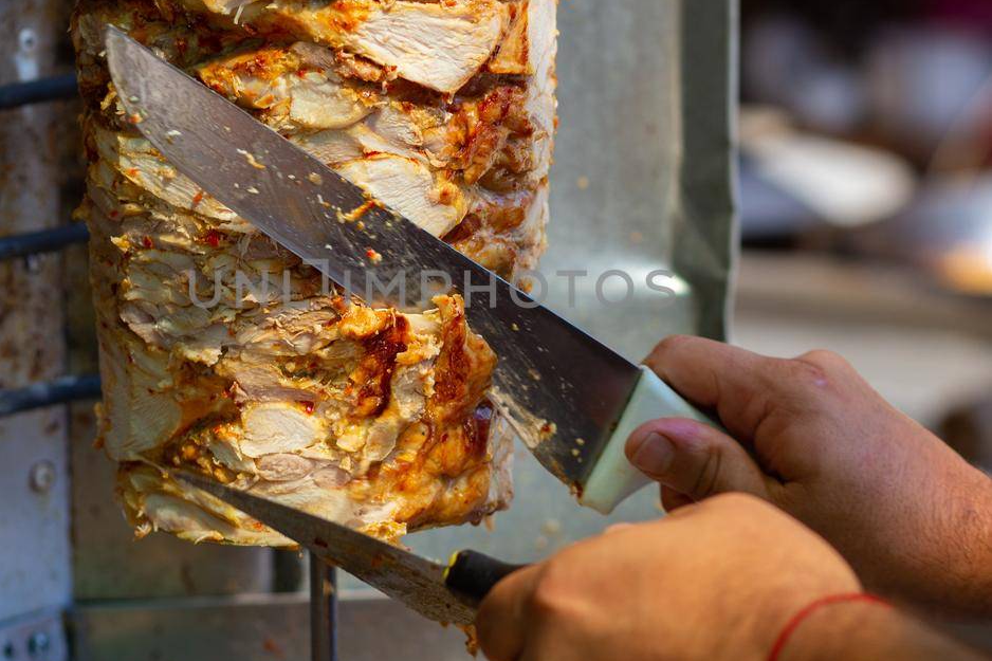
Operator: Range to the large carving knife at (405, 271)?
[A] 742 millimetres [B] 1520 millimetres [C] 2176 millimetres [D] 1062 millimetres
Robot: D
